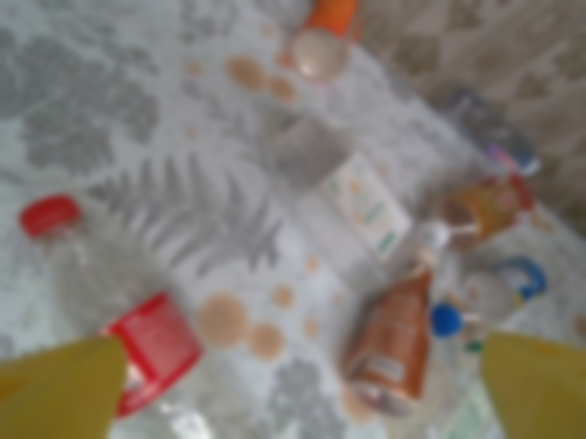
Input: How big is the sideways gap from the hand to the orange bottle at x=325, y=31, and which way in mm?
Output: 25 mm right
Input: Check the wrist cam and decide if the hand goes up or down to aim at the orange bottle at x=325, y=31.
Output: Up
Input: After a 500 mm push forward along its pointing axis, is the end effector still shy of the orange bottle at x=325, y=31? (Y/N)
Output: N
